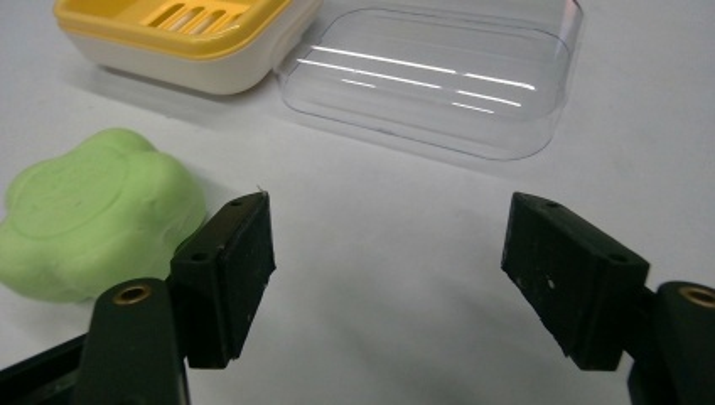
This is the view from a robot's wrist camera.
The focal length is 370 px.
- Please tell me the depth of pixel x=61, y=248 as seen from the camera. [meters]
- 0.107m
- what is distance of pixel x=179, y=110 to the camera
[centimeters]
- 19.1cm
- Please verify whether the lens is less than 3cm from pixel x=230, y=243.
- no
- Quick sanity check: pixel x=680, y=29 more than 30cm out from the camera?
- no
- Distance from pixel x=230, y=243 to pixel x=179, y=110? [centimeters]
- 14.8cm
